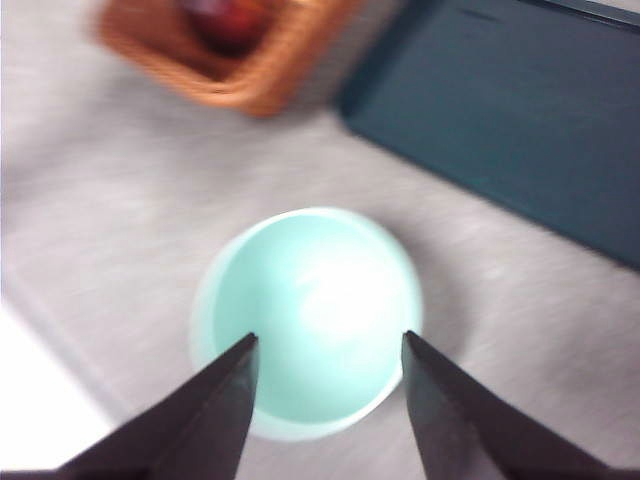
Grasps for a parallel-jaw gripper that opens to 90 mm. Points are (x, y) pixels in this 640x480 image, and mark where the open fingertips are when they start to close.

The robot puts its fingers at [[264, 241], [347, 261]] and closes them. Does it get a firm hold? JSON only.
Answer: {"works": false, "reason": "slips"}

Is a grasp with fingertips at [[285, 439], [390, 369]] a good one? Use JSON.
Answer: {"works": false, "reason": "slips"}

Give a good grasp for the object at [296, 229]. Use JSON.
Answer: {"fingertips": [[327, 274], [365, 204]]}

